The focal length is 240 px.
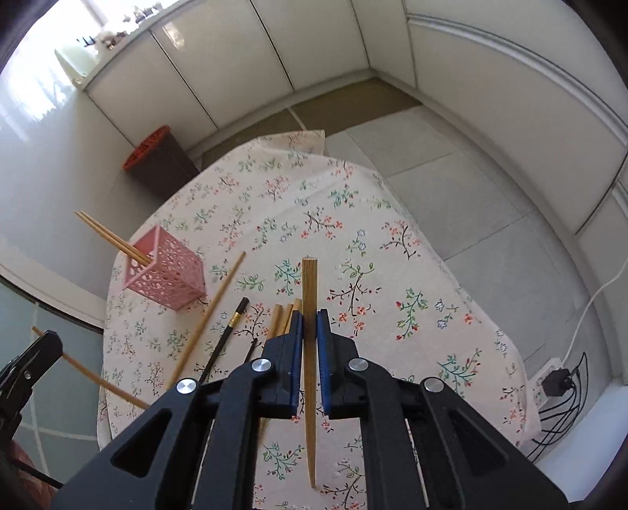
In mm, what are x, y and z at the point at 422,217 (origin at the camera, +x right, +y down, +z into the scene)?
(280, -104, 554)

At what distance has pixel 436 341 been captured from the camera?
20.2 centimetres

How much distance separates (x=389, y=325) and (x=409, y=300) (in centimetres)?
3.3

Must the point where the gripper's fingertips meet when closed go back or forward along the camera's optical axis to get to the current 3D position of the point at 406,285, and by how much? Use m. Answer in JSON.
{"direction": "forward", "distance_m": 0.108}

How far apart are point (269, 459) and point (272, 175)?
1.344ft

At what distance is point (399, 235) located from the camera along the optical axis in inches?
10.43

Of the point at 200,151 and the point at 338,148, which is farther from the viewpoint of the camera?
the point at 200,151

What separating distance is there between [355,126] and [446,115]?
1.155 ft

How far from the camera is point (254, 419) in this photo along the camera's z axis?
0.057 metres

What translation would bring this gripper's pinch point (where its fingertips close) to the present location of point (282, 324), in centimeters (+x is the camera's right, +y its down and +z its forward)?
(-3.2, 3.6, 13.1)

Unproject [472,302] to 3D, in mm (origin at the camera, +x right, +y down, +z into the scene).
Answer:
(196, 52, 240)

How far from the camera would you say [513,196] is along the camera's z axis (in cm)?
47.9

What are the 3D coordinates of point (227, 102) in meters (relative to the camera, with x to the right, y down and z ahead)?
(-0.375, -0.712, 0.880)

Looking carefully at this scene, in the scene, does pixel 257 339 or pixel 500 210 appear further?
pixel 500 210

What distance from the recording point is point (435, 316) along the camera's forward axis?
8.38 inches

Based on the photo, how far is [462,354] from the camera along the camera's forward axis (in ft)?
0.610

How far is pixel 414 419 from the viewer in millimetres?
60

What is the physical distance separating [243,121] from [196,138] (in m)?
0.243

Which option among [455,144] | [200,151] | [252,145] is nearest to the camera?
[252,145]

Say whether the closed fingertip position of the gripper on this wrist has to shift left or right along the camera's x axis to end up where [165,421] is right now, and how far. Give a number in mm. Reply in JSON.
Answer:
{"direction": "left", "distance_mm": 43}

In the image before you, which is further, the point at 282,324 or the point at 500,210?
the point at 500,210

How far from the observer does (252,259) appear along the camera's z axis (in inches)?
12.54

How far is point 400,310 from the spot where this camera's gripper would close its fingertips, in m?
0.135

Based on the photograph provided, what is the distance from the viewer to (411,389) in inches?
2.72

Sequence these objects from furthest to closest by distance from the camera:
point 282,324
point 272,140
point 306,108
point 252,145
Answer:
point 306,108 > point 272,140 > point 252,145 > point 282,324

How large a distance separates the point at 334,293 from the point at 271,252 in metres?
0.104

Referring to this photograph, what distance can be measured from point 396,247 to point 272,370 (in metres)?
0.221
